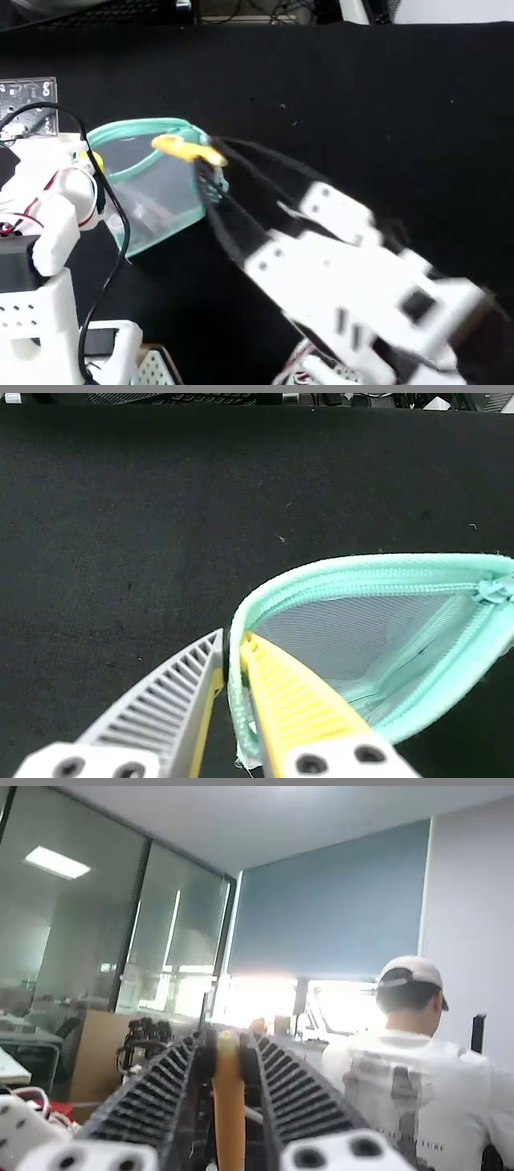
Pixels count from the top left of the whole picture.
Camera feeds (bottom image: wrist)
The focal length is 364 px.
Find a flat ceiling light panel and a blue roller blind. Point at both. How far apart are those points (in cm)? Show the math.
Flat ceiling light panel: pixel (57, 862), depth ~ 254.0 cm
Blue roller blind: pixel (329, 906), depth ~ 259.1 cm
Offset in the image plane ~ 192.0 cm
Depth offset = 259.1 - 254.0 = 5.1 cm
Total distance = sqrt(offset in the image plane**2 + depth offset**2) = sqrt(192.0**2 + 5.1**2) = 192.1 cm
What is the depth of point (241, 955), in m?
3.08
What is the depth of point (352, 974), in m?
2.34
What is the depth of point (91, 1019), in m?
2.28
